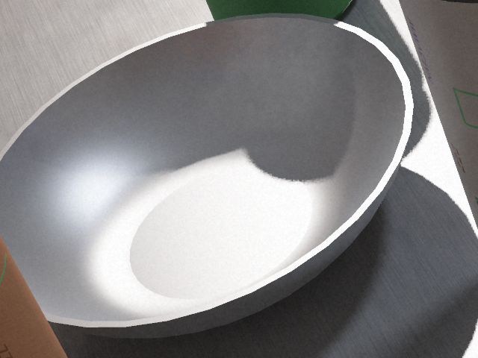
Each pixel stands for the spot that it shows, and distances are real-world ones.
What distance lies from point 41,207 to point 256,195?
0.089m

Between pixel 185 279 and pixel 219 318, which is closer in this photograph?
pixel 219 318

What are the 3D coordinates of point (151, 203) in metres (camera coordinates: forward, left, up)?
(0.785, 0.036, -0.010)

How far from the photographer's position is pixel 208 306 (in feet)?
2.172

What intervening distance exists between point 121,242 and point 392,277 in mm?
124

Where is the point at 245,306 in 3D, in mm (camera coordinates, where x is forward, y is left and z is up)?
(669, -2, -45)

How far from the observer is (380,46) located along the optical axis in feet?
2.451

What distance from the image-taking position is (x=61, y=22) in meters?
0.929

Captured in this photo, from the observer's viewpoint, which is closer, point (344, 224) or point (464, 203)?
point (344, 224)

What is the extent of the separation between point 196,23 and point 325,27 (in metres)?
0.127

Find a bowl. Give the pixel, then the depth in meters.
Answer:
(203, 173), 0.789 meters

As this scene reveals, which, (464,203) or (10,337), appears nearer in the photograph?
(10,337)

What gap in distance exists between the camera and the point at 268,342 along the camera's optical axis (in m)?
0.703

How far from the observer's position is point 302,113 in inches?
30.78

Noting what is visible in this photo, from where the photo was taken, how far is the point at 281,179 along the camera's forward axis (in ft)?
2.521

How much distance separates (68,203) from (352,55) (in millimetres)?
133

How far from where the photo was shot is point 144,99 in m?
0.805

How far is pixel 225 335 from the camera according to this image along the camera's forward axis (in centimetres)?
71.4
